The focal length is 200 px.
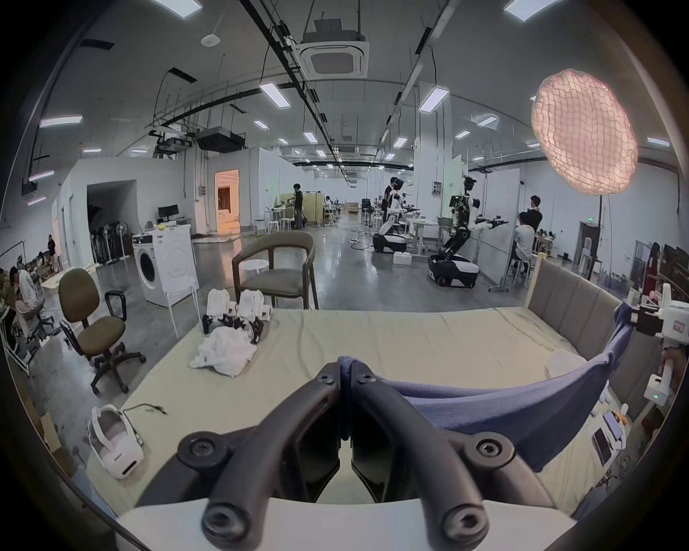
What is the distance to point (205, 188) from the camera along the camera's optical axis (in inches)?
227.21

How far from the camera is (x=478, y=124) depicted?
15.282 feet

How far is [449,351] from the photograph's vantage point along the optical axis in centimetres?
74.0

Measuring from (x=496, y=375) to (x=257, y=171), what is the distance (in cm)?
743.5

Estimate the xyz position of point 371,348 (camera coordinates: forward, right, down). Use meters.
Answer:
(0.779, 0.106, 0.289)

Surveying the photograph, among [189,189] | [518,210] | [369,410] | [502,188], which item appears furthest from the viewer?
[189,189]

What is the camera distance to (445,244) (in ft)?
8.75

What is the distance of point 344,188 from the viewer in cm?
712.9

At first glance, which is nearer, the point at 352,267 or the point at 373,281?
the point at 373,281

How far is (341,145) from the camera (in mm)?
6833

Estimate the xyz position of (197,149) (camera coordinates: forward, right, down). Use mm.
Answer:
(4906, -5082, -4367)

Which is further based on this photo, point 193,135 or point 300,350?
point 193,135

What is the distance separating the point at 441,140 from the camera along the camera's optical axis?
4691 mm

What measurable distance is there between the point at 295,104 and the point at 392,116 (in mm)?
3084

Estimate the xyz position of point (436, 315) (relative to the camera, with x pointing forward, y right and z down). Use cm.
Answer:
(101.4, 49.2, 21.5)

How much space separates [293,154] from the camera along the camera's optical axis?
22.115ft

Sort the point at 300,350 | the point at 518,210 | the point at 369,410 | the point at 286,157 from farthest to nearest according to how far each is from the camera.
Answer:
1. the point at 286,157
2. the point at 518,210
3. the point at 300,350
4. the point at 369,410

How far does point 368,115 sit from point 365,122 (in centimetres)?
39.2

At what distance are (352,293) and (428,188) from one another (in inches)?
177.17

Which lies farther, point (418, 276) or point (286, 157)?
point (286, 157)

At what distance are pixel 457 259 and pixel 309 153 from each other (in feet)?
22.34

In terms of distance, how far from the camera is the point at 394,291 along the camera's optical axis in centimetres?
247.1

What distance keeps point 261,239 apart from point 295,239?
0.31m
